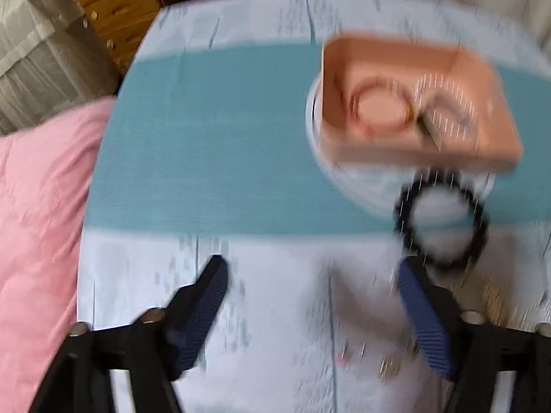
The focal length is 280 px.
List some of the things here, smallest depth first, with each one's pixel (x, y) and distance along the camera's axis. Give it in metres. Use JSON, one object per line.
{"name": "small gold trinket", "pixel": [390, 368], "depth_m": 0.173}
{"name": "black beaded bracelet", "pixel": [405, 206], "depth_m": 0.211}
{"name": "pink plastic tray", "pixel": [385, 101], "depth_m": 0.260}
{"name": "red bracelet", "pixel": [392, 86], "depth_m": 0.268}

